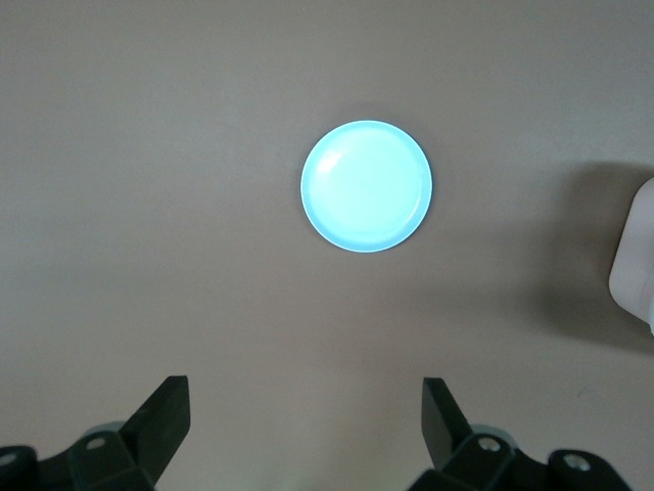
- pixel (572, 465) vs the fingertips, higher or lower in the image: lower
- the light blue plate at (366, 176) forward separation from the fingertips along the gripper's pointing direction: 42.0 cm
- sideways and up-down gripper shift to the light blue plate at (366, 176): right 6.1 cm, up 13.2 cm
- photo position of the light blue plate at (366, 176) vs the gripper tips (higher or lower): higher
